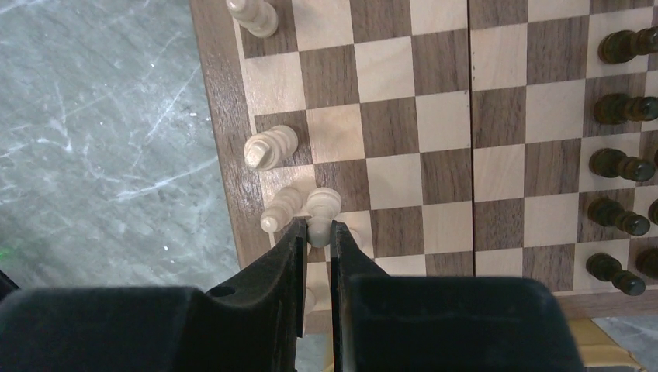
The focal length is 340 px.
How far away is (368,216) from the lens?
19.8 centimetres

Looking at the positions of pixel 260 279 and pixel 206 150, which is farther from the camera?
pixel 206 150

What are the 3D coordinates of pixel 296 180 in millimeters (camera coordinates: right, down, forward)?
(-22, -2, 196)

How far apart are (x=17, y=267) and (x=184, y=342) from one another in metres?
0.322

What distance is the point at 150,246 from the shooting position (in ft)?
0.792

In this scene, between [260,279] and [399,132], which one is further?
[399,132]

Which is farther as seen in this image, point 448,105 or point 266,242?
point 266,242

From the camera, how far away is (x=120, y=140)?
0.224 metres

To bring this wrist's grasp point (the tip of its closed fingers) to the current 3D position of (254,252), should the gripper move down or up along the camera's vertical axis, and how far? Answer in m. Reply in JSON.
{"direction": "down", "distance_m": 0.024}

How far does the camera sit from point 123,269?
0.811ft

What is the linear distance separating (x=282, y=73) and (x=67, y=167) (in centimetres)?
17.2

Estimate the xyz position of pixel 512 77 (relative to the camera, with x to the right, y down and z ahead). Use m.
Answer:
(0.093, -0.056, 0.174)

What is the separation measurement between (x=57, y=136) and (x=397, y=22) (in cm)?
23.3

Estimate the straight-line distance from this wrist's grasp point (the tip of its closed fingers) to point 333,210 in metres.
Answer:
0.009

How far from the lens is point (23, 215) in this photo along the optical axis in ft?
0.796

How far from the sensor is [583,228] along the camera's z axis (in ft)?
0.626

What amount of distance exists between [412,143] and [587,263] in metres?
0.126

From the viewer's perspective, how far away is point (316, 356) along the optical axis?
0.249 metres

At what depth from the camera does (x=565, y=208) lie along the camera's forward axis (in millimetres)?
189

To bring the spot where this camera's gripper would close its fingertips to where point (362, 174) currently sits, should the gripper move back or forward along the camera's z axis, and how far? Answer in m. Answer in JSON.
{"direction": "forward", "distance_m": 0.043}

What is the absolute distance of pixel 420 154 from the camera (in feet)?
0.614

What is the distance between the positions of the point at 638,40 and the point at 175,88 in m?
0.246

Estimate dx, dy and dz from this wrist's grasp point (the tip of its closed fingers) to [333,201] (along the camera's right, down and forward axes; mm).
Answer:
(5, -11, 5)

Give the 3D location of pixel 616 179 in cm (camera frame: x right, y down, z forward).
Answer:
(15.5, -0.3, 18.3)

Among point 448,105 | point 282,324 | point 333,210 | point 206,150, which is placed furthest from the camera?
point 206,150

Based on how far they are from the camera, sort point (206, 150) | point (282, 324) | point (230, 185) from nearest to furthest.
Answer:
point (282, 324) → point (230, 185) → point (206, 150)

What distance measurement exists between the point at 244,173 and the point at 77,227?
146mm
